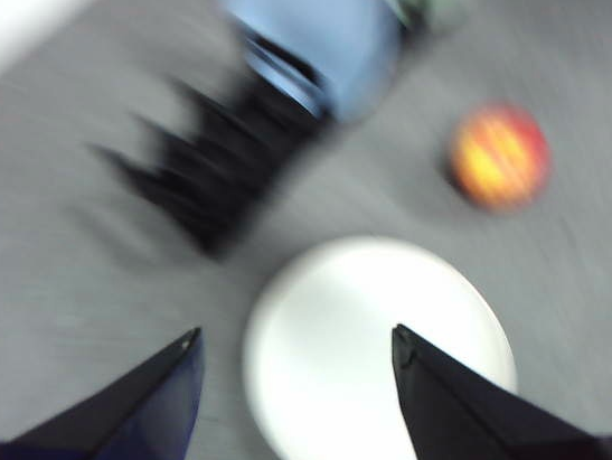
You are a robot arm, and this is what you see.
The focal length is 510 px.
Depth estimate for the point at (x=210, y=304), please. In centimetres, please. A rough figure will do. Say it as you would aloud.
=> Forty-eight centimetres.
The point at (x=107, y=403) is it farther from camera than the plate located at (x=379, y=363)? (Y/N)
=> N.
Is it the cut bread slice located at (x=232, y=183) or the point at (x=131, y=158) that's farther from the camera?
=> No cut bread slice in view.
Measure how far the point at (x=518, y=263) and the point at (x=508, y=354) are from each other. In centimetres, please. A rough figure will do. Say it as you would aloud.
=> Nine centimetres.
